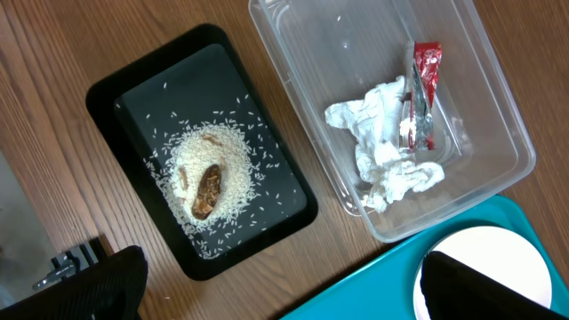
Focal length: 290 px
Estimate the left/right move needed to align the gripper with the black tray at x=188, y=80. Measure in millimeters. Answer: Left 124 millimeters.
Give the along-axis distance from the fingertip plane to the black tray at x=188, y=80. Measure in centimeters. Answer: 30.6 centimeters.
